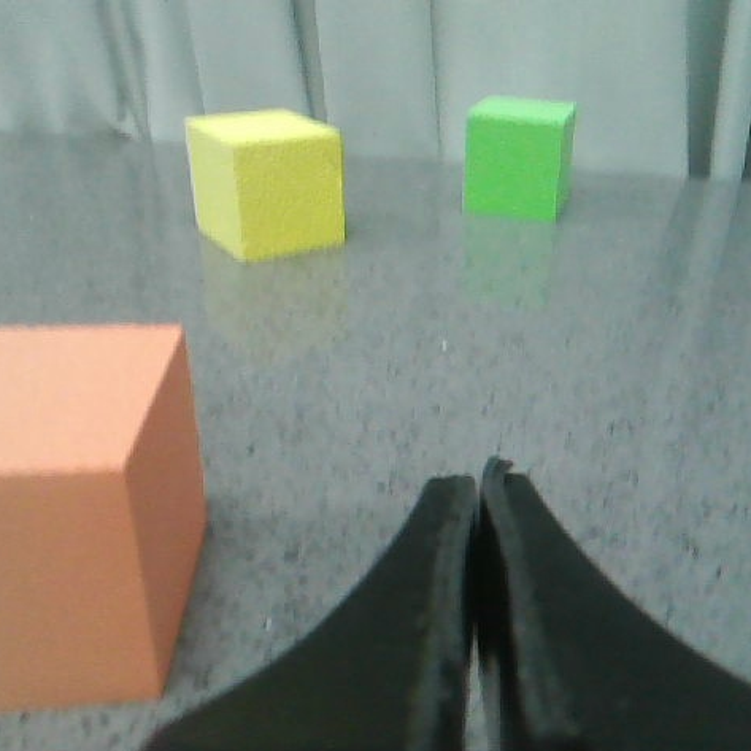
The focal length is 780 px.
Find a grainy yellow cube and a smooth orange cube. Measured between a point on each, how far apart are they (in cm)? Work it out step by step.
Grainy yellow cube: pixel (267, 183), depth ≈ 39.8 cm
Smooth orange cube: pixel (67, 508), depth ≈ 15.1 cm
Gap in the image plane ≈ 11.7 cm
Depth gap = 39.8 - 15.1 = 24.7 cm
Total distance = √(gap in the image plane² + depth gap²) = √(11.7² + 24.7²) = 27.3 cm
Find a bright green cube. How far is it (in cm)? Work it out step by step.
Location: (519, 157)
Edge pixels: (465, 153), (568, 162)
Size in pixels = √((568 - 465)² + (162 - 153)²) = 103 px
Physical size ≈ 6.4 cm
Distance from the camera = focal length · physical size / size in pixels = 780 · 6.4 / 103 = 48.5 cm
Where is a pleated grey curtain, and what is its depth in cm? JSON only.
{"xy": [378, 65], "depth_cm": 59.3}
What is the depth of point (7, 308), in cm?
35.0
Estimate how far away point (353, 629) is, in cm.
7.4
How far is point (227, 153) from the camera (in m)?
0.386
